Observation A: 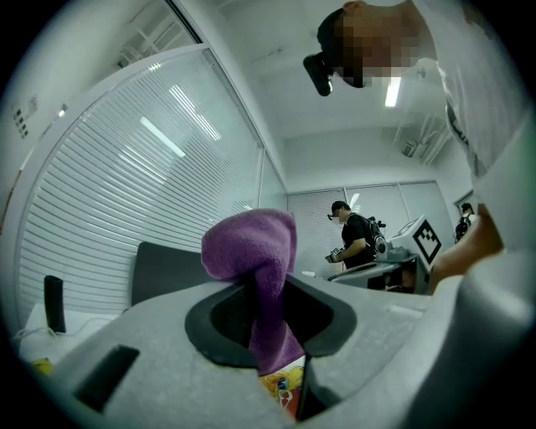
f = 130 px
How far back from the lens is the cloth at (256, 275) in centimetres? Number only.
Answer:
9.3
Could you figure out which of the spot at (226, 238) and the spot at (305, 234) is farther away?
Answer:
spot at (305, 234)
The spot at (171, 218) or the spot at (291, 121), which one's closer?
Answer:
spot at (171, 218)
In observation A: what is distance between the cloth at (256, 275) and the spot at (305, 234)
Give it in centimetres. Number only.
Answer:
233.1
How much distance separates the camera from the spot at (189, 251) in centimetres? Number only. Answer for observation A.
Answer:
46.0
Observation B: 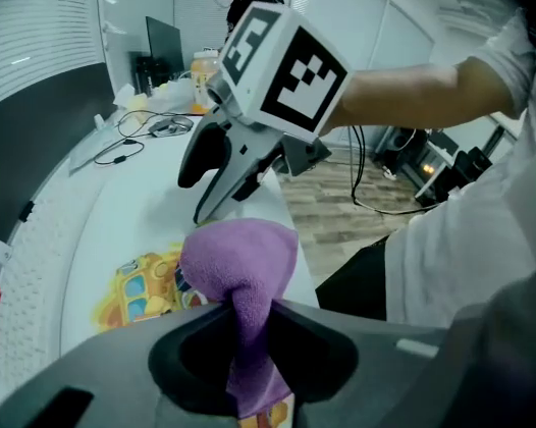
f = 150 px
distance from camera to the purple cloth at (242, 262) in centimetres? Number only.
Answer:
9.1
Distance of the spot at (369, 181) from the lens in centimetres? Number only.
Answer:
194.3
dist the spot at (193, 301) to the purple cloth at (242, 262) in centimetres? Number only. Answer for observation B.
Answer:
8.7
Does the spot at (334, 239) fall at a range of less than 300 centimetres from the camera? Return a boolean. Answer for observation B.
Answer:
True
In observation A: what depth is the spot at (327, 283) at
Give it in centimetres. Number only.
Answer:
7.6
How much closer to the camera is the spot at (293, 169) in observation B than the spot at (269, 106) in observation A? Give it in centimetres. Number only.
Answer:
181.6
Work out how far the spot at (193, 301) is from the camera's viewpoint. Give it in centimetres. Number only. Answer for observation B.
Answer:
12.5
